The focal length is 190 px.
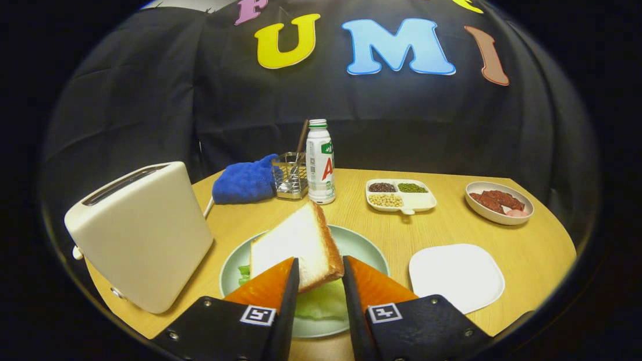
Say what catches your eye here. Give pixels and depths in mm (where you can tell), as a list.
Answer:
- blue mitt (246, 181): 472 mm
- leafy greens (322, 303)
- white tray (458, 275): 173 mm
- pale green plate (371, 249): 244 mm
- wire holder (291, 176)
- white bottle (320, 164): 407 mm

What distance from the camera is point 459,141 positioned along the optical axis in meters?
0.493

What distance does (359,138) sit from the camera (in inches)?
24.50

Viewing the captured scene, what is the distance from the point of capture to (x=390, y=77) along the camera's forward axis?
495 mm

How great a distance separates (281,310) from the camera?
7.2 cm

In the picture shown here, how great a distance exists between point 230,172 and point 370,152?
1.510ft

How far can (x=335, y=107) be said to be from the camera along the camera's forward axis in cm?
61.0

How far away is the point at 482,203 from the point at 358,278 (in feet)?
1.359

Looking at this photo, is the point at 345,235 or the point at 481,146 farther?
the point at 481,146

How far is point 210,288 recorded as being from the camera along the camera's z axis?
7.51 inches

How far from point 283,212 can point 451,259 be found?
35.5cm

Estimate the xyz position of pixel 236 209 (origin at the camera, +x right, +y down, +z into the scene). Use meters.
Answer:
(-0.211, 0.082, 0.439)

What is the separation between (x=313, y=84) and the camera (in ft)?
1.990

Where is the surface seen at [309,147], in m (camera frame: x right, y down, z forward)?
(-0.025, -0.081, 0.402)

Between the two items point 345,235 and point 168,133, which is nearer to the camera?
point 345,235

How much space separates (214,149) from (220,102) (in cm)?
29.9

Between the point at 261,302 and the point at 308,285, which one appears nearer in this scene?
the point at 261,302

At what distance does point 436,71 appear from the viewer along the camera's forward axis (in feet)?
1.367
